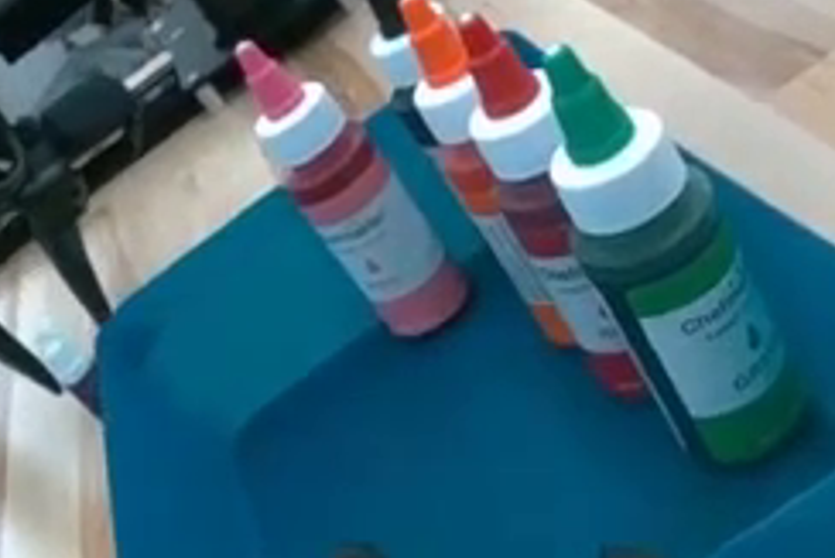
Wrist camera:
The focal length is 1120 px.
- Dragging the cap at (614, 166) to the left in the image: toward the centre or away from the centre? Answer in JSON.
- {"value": "toward the centre"}
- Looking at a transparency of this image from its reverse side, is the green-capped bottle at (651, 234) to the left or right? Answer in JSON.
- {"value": "left"}
